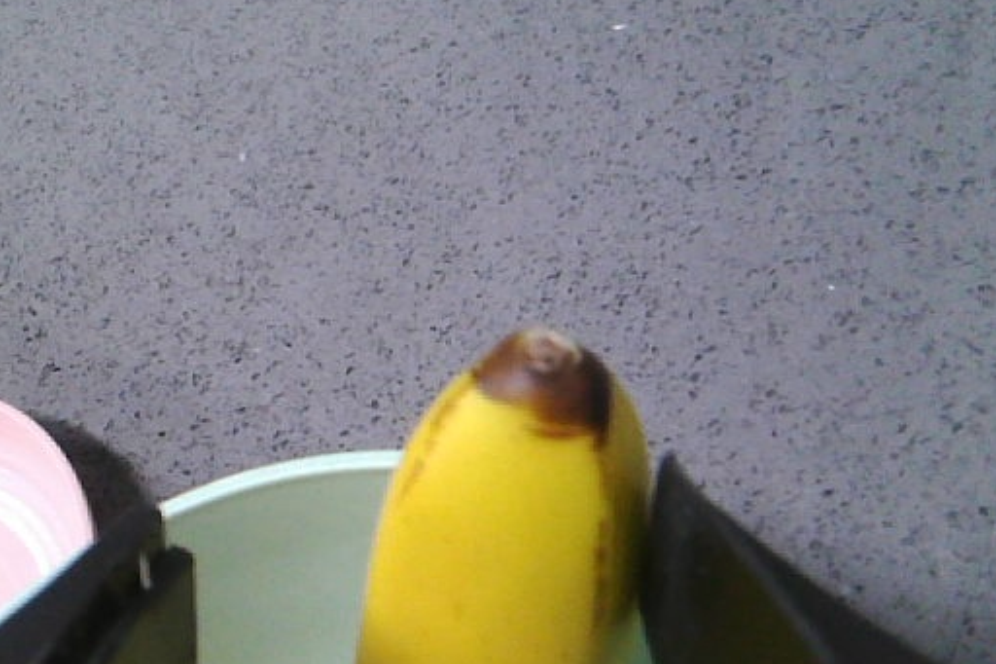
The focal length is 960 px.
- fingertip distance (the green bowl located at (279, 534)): 72 mm
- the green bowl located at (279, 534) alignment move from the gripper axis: 25 mm left and 34 mm down
